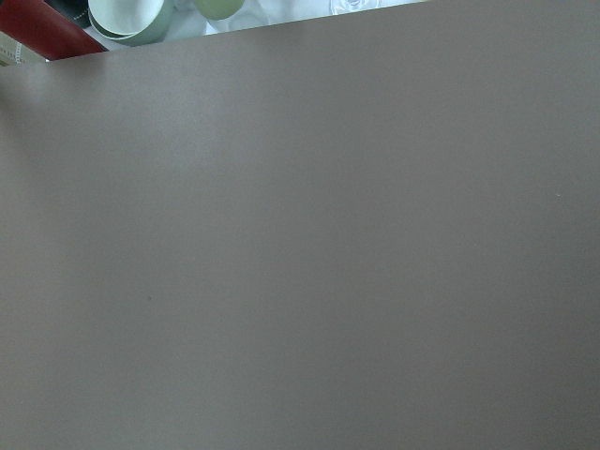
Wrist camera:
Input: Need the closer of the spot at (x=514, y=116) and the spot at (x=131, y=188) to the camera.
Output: spot at (x=514, y=116)
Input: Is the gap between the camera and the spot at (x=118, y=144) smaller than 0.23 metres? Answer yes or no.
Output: No.
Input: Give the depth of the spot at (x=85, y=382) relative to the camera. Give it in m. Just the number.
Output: 0.510
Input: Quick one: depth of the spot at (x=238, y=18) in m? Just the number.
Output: 0.573
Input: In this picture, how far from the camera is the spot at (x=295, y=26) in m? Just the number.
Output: 0.501
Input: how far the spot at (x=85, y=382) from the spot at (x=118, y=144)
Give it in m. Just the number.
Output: 0.288
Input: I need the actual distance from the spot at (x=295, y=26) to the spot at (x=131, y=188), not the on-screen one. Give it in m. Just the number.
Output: 0.273
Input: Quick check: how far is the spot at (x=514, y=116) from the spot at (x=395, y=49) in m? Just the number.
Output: 0.141
